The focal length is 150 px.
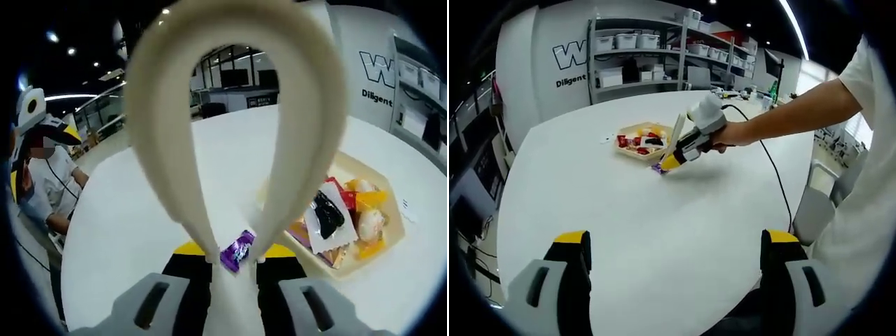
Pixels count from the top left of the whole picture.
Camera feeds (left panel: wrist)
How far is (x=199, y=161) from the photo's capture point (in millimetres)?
302

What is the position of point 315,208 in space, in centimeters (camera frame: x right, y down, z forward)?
(8.5, 3.5, 13.0)

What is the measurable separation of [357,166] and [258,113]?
1.637 feet

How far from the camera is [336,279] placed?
87 mm

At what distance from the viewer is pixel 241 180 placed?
235 mm

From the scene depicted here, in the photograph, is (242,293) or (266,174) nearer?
(242,293)

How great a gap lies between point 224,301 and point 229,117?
0.606 m

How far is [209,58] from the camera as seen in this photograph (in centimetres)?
404.7

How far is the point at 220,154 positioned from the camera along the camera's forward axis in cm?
31.4

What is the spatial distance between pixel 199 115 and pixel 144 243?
383.6 centimetres

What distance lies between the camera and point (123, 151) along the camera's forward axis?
456 millimetres

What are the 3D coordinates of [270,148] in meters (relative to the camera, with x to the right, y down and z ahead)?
(0.087, -0.059, 0.316)

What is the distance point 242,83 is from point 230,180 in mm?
2869

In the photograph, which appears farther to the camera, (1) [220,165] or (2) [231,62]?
(2) [231,62]

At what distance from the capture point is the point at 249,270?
0.119 meters

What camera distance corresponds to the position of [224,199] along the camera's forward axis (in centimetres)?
20.4

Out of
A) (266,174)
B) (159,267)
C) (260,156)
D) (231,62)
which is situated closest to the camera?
(159,267)
